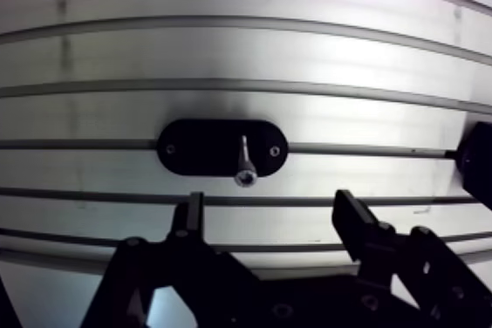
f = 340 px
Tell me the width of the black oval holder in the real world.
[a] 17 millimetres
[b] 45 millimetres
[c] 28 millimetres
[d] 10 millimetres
[b]
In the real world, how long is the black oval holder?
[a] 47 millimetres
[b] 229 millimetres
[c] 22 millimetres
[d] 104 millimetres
[d]
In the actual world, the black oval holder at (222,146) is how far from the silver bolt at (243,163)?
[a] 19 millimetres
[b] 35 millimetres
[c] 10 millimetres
[b]
